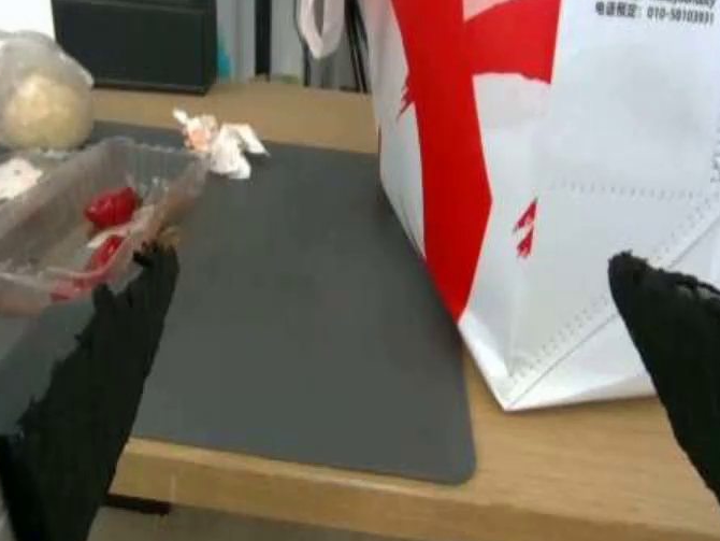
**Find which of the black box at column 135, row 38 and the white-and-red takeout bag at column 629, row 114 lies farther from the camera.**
the black box

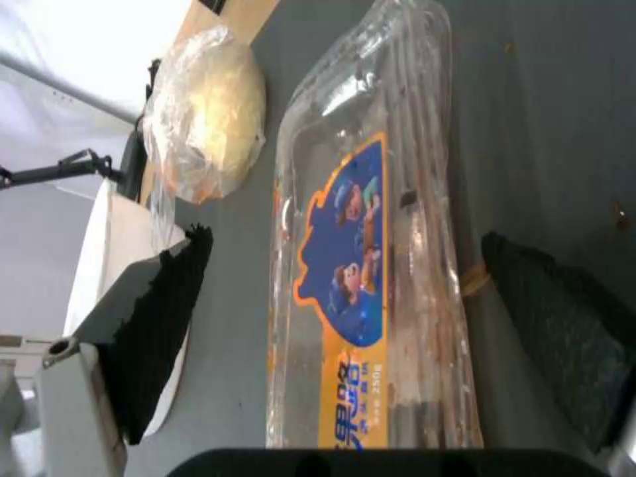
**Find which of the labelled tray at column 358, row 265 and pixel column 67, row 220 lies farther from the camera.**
pixel column 67, row 220

